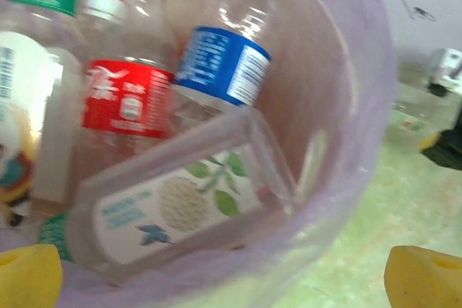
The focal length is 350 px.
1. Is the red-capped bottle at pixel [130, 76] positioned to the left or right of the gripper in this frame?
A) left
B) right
A
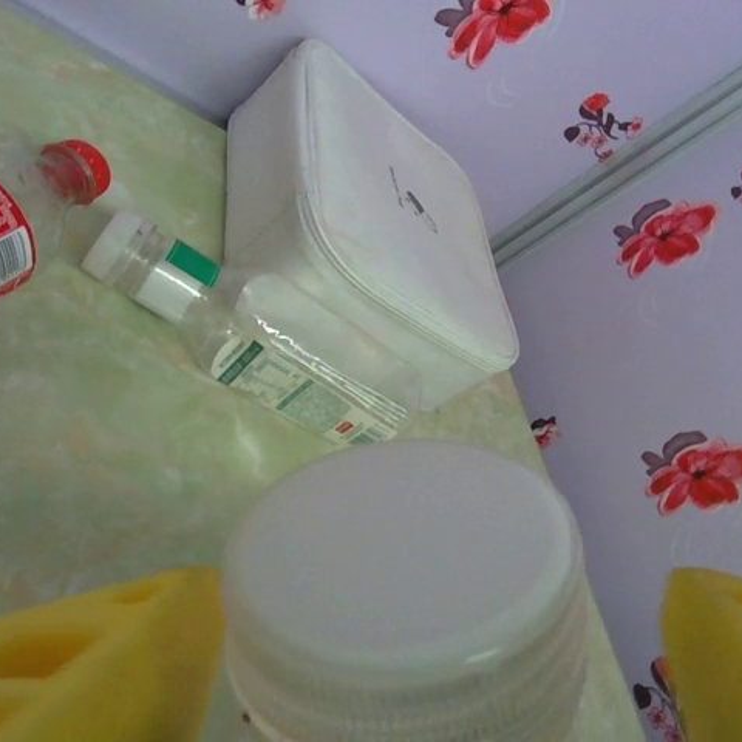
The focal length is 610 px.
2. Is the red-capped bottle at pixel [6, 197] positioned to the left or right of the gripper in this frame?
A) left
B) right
A
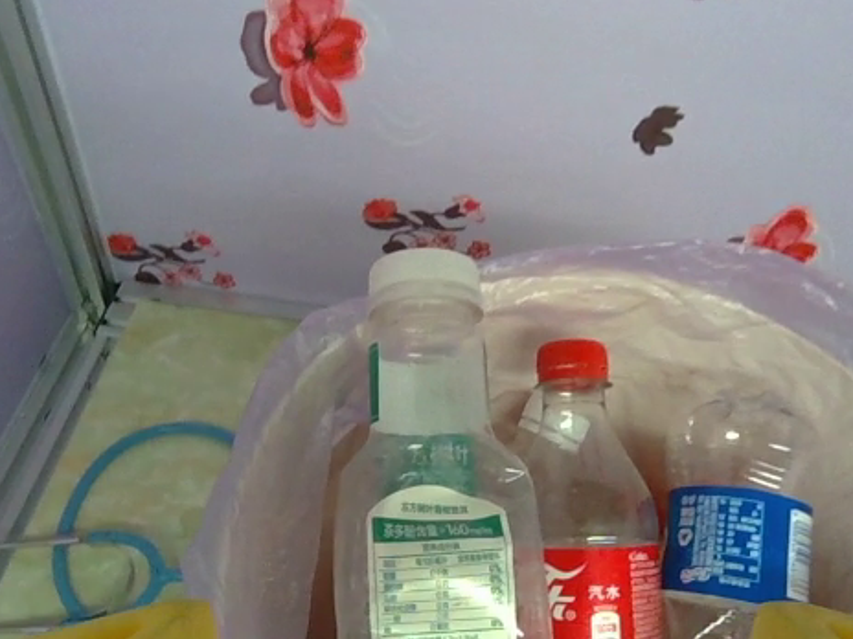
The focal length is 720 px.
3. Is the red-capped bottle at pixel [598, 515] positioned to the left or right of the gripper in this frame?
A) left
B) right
B
